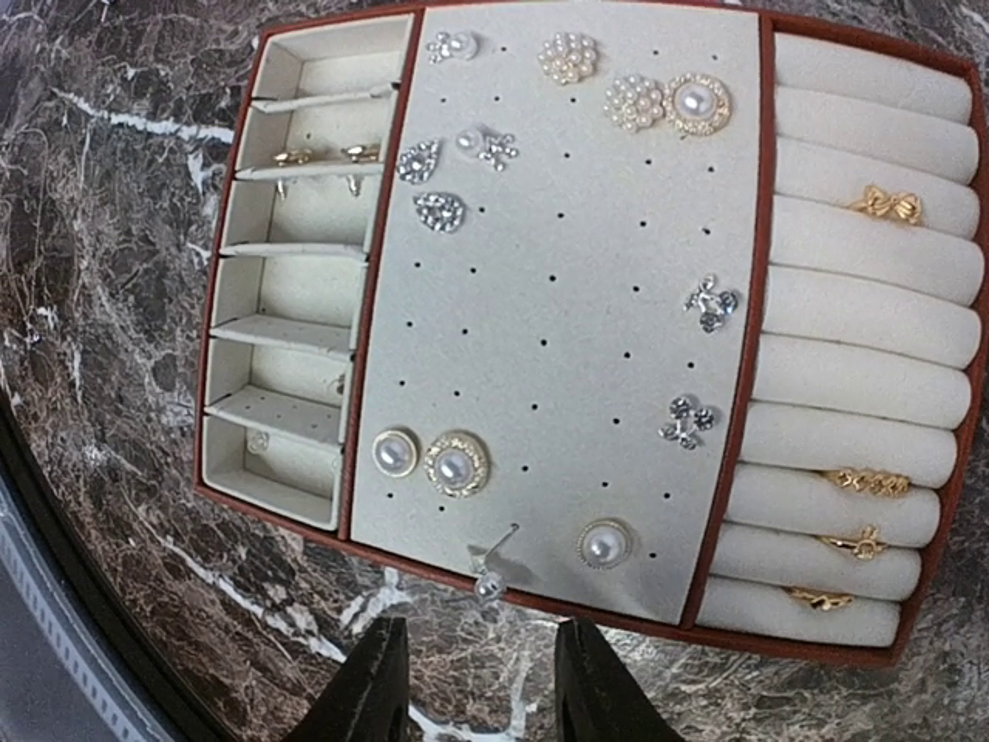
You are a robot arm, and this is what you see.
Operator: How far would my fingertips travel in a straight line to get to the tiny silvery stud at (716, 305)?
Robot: 3.3 in away.
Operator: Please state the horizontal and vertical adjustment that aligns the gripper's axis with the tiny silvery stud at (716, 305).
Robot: Shift 1.9 in right and 2.2 in up.
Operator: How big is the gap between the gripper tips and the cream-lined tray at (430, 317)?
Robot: Close to 2.9 in.
